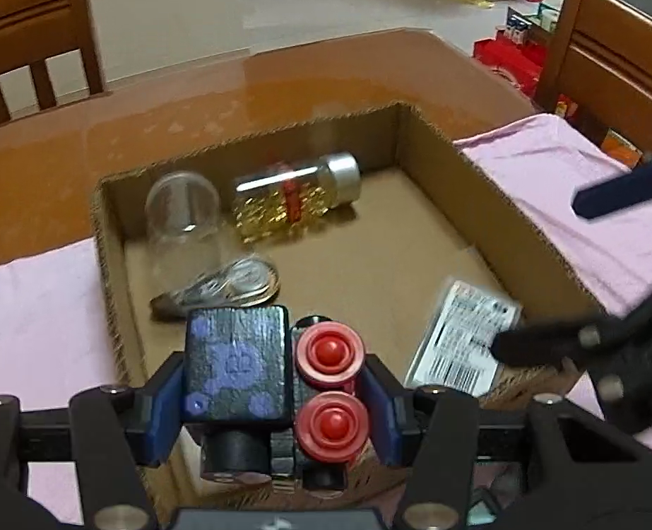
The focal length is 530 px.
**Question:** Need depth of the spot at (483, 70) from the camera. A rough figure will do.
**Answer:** 609 millimeters

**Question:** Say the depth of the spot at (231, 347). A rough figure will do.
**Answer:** 136 millimeters

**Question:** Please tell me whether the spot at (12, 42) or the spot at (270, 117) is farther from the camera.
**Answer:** the spot at (12, 42)

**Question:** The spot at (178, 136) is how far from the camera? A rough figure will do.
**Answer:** 496 millimeters

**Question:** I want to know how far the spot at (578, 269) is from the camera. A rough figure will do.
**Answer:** 386 millimeters

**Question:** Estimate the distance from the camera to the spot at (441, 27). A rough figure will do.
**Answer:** 2541 millimeters

